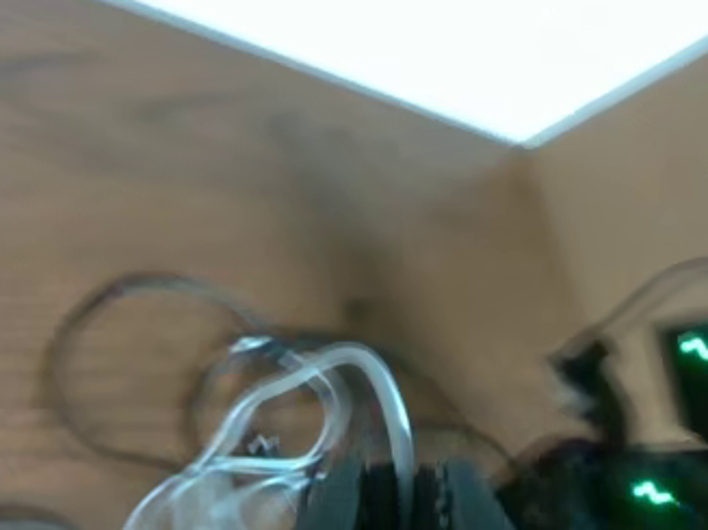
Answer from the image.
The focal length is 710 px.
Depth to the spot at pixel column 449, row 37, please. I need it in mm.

781 millimeters

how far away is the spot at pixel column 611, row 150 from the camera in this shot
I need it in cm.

98.1 centimeters

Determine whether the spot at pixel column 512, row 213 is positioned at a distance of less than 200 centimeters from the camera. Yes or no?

yes

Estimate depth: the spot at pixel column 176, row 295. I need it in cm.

47.9 centimeters

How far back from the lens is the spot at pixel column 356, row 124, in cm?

73.8 centimeters

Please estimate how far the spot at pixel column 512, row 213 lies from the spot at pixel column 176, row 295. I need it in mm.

593 millimeters

